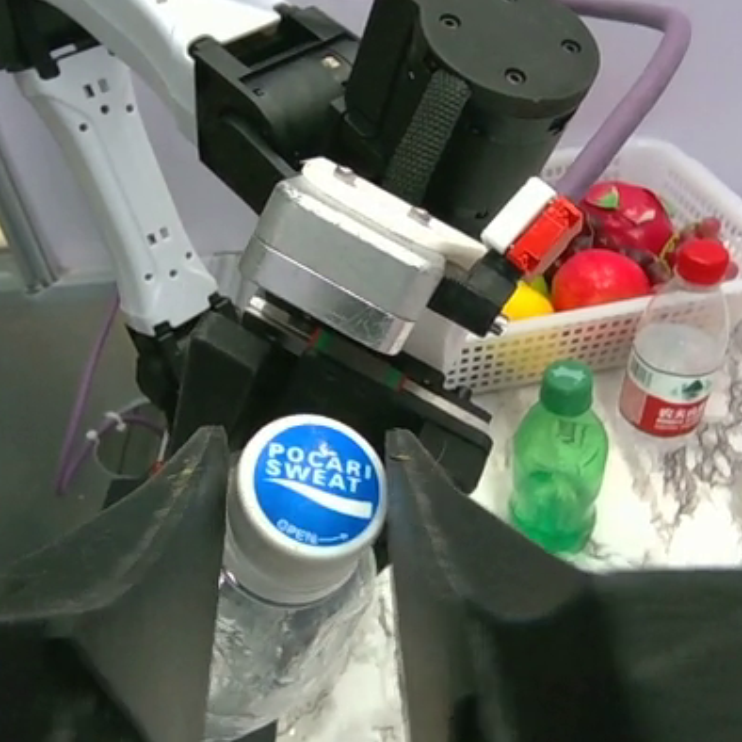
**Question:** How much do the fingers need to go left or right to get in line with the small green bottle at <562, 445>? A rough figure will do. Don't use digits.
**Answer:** Right by one hundred forty-seven millimetres

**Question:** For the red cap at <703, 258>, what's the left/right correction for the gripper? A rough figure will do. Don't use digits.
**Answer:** Right by two hundred fifty-two millimetres

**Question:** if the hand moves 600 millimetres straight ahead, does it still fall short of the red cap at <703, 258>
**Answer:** No

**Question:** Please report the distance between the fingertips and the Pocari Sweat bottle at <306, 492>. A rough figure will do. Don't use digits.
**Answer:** Twenty-one millimetres

